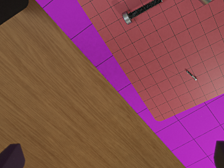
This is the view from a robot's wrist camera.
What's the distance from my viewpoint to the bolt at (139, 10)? 35.6 cm
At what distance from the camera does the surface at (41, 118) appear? 131.2 cm
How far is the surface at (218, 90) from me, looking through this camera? 42.9 cm
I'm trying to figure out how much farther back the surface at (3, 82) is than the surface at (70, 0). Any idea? 84.6 cm
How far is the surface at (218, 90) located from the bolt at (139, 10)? 20.1 cm
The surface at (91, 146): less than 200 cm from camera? yep
